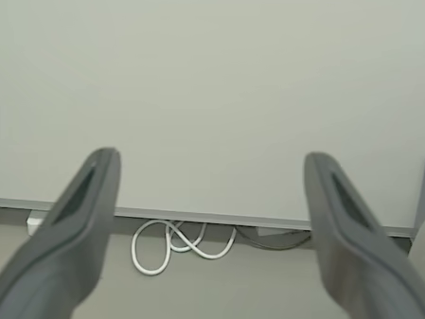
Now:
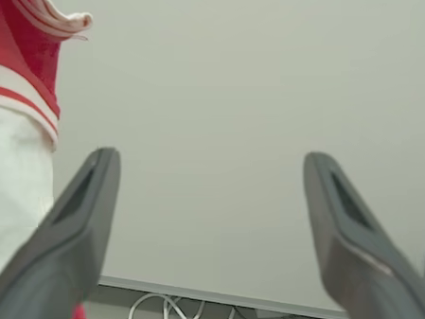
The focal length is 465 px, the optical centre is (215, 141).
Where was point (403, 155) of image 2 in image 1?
[400, 60]
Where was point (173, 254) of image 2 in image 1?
[171, 179]
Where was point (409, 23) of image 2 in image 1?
out of view
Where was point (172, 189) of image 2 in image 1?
[164, 114]
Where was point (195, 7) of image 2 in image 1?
out of view
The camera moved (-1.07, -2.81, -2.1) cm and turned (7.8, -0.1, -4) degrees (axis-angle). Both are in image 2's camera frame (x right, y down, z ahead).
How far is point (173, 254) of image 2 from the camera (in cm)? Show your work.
Same point in image 1: (171, 179)
Lens distortion: small
Corrected for the turn = (171, 179) rotated by (-7.8, 0.1, 4) degrees = (166, 241)
Disparity in y = 241 − 254 = -13 px
Pixels from centre = 241 − 141 = 100 px
Depth = (focal length × move down − pixels from centre × move ahead) ÷ disparity = (465 × (-2.81) − 100 × (-2.1)) ÷ (-13) = (-1306.65 − (-210)) ÷ (-13) = -1096.65 ÷ (-13) = 84.4 cm
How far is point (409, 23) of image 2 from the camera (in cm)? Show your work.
Same point in image 1: out of view, so can't triangulate
Depth ≈ 64.9 cm
